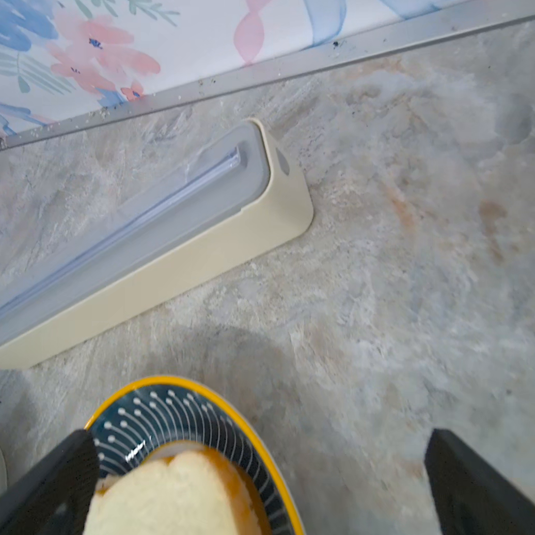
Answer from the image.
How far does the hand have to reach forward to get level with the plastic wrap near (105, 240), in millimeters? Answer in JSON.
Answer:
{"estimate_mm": 154}
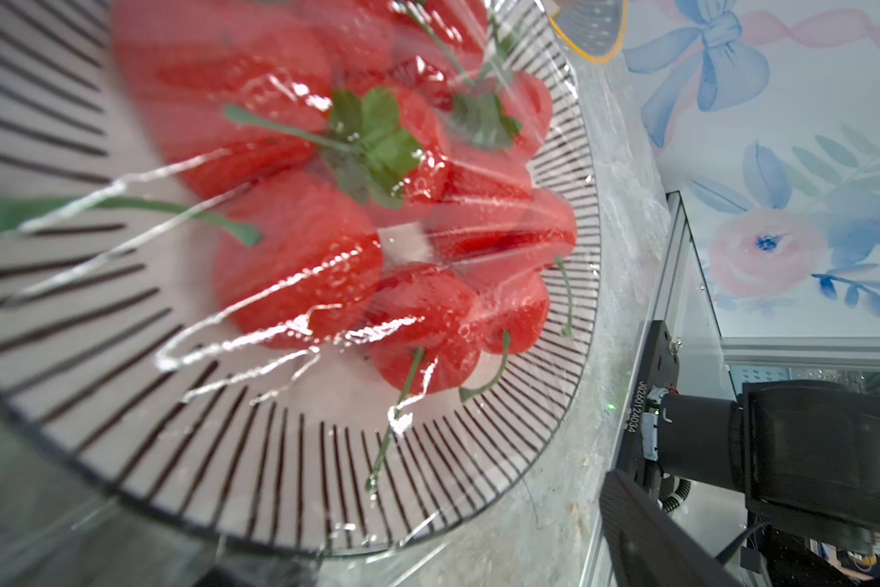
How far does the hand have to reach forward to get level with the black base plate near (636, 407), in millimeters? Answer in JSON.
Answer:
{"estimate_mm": 148}
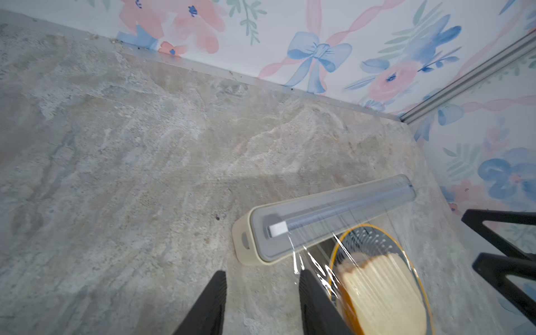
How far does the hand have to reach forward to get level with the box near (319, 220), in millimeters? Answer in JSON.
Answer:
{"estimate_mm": 111}
